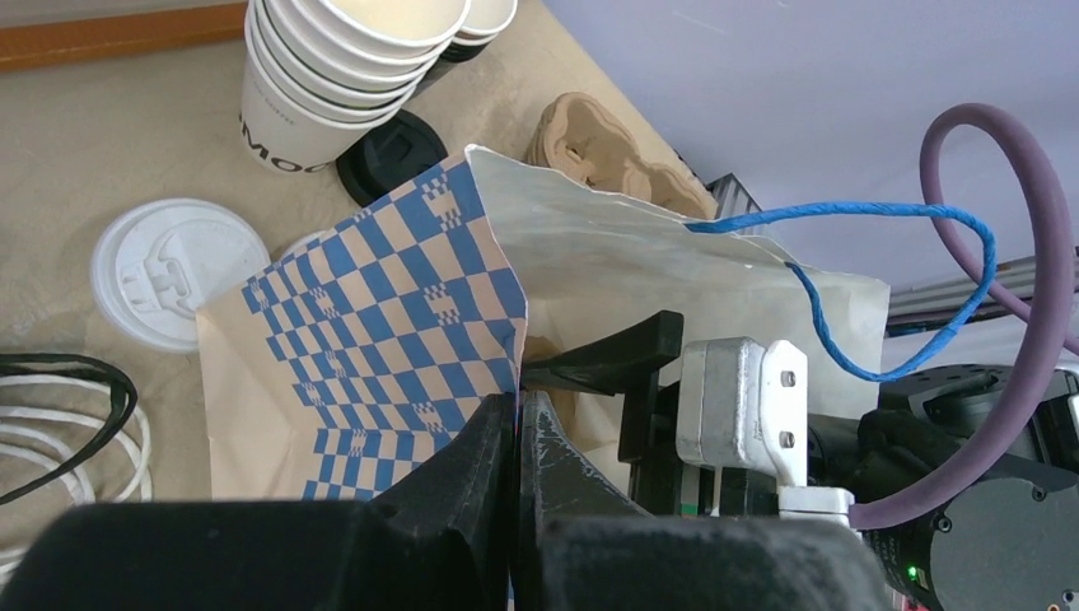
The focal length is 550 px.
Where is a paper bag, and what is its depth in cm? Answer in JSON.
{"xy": [361, 344], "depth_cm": 19.3}
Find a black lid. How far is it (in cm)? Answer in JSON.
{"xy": [398, 152], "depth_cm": 40.9}
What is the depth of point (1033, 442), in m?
0.249
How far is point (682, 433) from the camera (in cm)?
18.2
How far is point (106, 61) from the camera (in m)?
0.326
